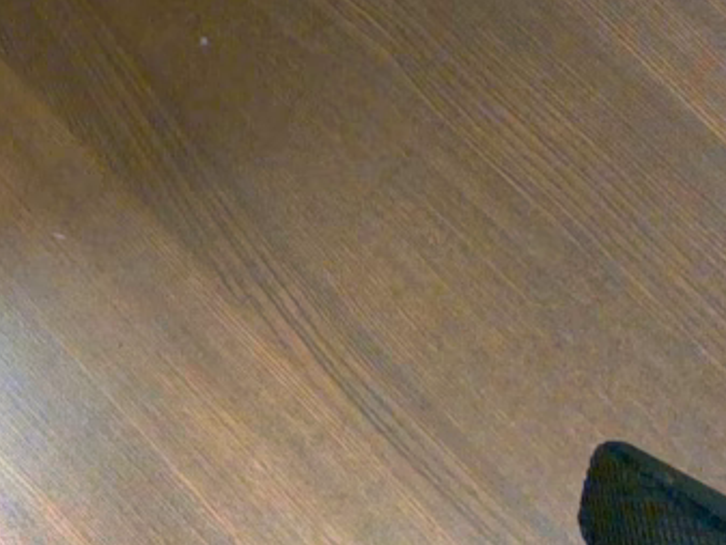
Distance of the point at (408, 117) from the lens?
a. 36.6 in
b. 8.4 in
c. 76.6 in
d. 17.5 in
d
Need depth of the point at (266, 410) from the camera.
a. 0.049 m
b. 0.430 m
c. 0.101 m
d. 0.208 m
b
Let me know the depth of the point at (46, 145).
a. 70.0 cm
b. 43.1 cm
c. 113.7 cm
b
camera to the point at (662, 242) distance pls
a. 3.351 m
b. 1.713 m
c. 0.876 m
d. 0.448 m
d
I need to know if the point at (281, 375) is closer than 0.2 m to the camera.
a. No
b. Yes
a
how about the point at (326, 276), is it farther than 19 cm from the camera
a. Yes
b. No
a
